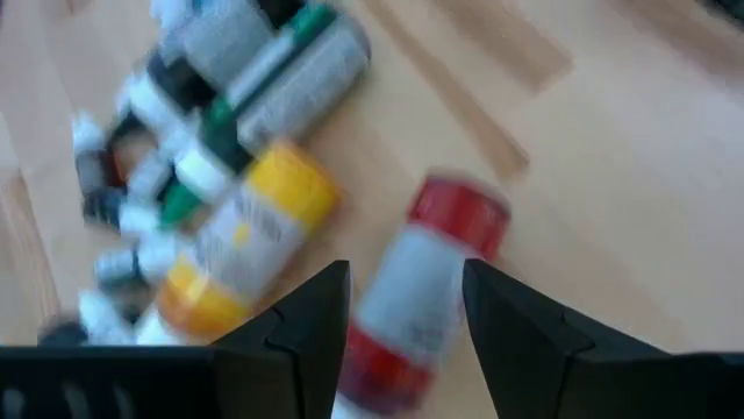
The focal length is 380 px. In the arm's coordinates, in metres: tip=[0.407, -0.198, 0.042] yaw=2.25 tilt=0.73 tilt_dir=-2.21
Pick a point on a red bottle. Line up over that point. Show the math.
Red bottle: at (415, 290)
Spot straight below the gripper: (415, 285)
Offset right in the image ≈ 0.000 m
Offset up in the image ≈ -0.001 m
Image right, in the arm's axes = (cos(yaw), sin(yaw)) = (cos(2.25), sin(2.25)) = (-0.628, 0.778)
Image up, in the arm's axes = (-sin(yaw), cos(yaw)) = (-0.778, -0.628)
Move = offset right * image right + offset up * image up = 0.000 * (-0.628, 0.778) + (-0.001) * (-0.778, -0.628) = (0.001, 0.001) m
Goal = tip + move = (0.407, -0.198) + (0.001, 0.001) = (0.408, -0.197) m
Length of the move = sqrt(0.001^2 + 0.001^2) = 0.001 m
Lined up before moving (within 0.02 m)? 0.001 < 0.02, so yes
